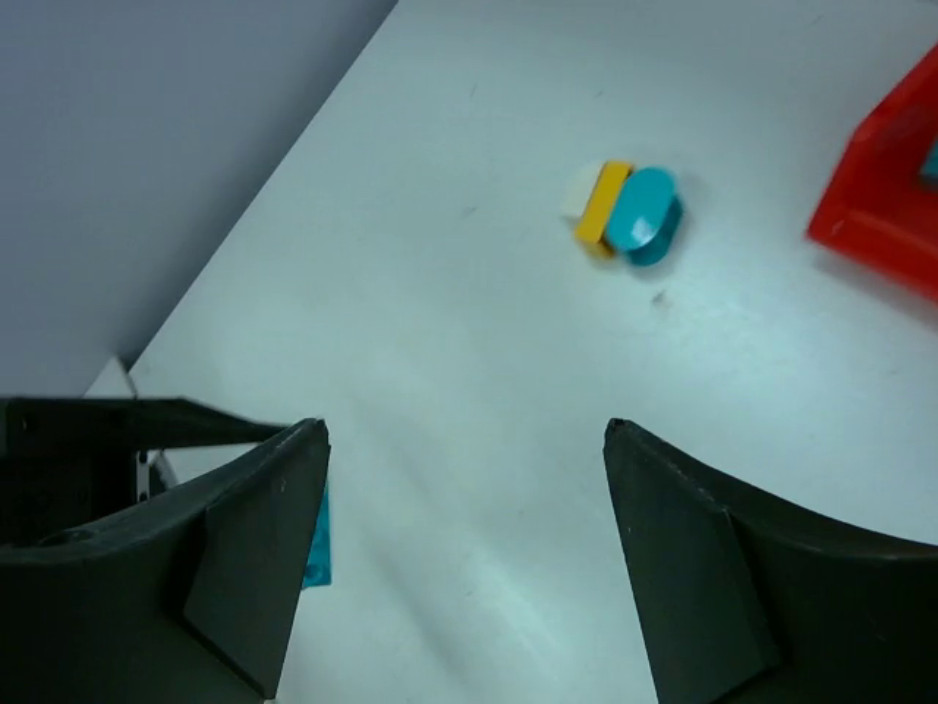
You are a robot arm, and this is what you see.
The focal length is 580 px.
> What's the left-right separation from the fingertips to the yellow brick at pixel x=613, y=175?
Right: 0.106 m.
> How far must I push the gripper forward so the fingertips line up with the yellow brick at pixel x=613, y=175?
0.286 m.
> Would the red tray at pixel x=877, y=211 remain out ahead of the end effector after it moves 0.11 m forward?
Yes.
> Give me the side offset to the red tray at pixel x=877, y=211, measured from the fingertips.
Right: 0.243 m.
